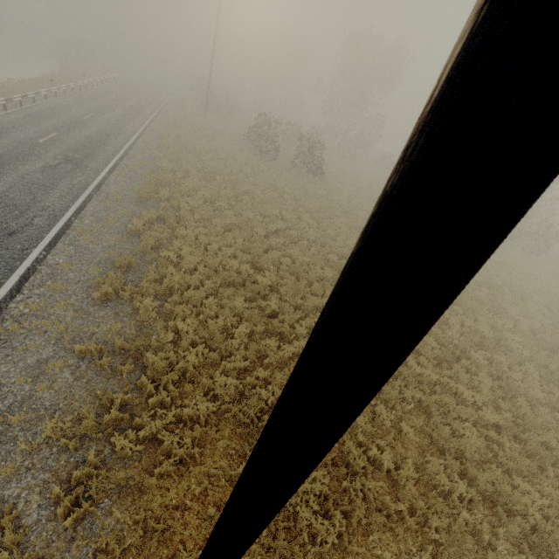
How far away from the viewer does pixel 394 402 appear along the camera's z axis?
24.4 ft

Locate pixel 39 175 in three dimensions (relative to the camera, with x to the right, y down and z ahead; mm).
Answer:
(-10468, -4519, 12203)

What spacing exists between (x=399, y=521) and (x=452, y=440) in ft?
7.89

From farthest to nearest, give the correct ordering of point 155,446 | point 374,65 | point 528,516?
point 374,65, point 528,516, point 155,446

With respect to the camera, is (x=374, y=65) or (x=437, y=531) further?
(x=374, y=65)

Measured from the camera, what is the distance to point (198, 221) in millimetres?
12961

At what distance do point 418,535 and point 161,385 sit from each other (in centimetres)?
612

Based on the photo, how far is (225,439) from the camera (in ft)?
19.1

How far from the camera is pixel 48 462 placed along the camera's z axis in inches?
191

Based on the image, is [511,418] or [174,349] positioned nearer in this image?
[174,349]

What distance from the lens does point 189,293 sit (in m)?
8.95

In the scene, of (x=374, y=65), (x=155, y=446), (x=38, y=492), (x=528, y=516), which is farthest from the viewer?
(x=374, y=65)

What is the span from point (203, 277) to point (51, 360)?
465 centimetres

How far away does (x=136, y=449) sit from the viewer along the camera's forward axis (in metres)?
5.06

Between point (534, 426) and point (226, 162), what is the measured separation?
2214 cm

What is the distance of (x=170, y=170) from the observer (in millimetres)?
17438

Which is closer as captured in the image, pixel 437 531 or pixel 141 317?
pixel 437 531

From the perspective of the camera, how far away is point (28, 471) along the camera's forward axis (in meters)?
4.70

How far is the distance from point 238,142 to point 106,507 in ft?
94.5

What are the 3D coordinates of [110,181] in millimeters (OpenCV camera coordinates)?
(-8532, -4960, 14109)

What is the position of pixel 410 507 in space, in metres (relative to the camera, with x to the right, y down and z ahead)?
(2.78, 4.84, 5.94)

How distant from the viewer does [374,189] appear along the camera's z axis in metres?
26.1
